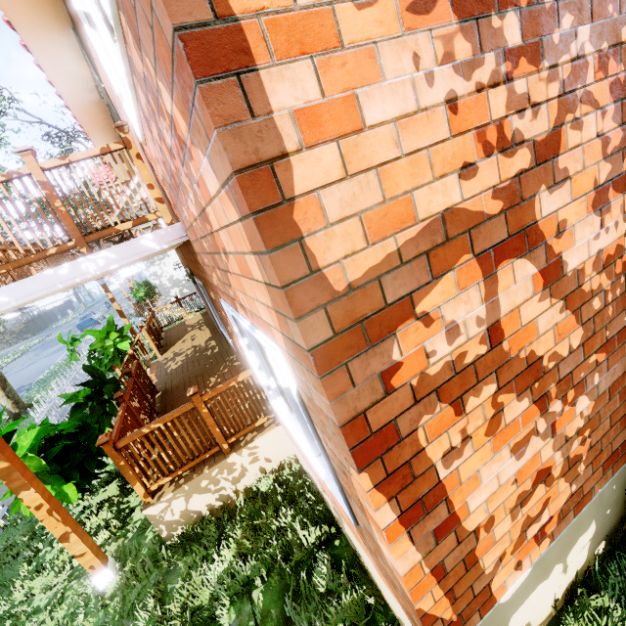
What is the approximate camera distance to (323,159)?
1.04 metres

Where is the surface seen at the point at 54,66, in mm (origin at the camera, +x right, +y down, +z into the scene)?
(-3762, -3591, 4551)

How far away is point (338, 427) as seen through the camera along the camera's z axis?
1277mm

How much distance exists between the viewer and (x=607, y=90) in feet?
5.27

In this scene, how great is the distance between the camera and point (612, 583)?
7.91 ft

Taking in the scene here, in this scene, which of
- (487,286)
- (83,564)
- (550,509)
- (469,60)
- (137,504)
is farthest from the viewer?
(137,504)

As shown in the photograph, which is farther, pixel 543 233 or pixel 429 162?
pixel 543 233

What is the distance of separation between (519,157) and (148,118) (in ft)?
7.03

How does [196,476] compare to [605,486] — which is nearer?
[605,486]

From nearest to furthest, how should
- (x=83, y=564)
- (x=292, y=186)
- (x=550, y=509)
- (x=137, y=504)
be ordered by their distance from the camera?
(x=292, y=186)
(x=550, y=509)
(x=83, y=564)
(x=137, y=504)

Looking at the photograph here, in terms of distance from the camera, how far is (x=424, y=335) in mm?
1369

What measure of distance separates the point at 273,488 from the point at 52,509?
8.47ft

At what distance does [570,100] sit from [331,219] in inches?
56.0

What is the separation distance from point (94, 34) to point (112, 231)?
1.66 meters

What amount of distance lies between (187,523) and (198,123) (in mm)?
4913

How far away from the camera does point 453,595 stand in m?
1.81

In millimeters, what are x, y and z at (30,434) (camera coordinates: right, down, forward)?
(-3927, 1695, 4355)

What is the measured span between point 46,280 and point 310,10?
11.3 ft

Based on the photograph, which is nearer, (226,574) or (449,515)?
(449,515)

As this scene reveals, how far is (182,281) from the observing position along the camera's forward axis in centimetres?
2034

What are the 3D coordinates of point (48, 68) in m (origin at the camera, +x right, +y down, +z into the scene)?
(-3.86, -3.56, 4.56)

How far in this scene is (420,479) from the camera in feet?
4.99

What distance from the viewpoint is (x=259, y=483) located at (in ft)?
15.1
